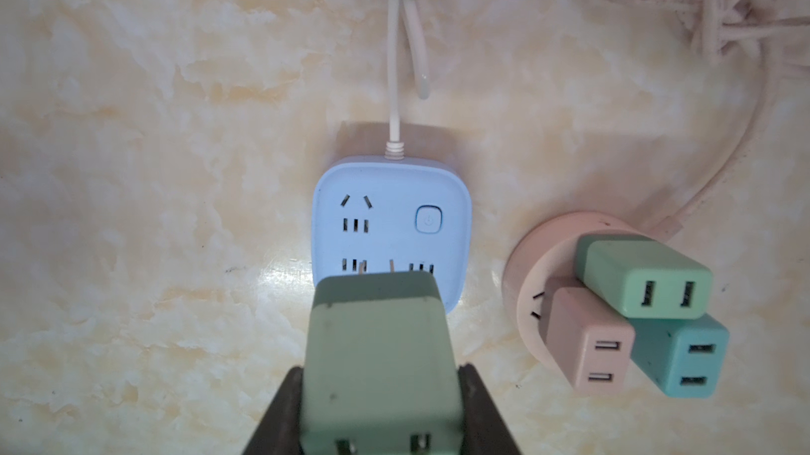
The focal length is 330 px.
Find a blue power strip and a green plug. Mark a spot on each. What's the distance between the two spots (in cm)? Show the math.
Blue power strip: pixel (390, 217), depth ≈ 20.1 cm
Green plug: pixel (377, 346), depth ≈ 8.9 cm
Difference across the image ≈ 2.7 cm
Depth difference = 20.1 - 8.9 = 11.2 cm
Straight-line distance = √(difference across the image² + depth difference²) = √(2.7² + 11.2²) = 11.5 cm
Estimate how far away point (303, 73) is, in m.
0.212
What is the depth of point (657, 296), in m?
0.158
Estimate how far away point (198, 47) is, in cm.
21.1
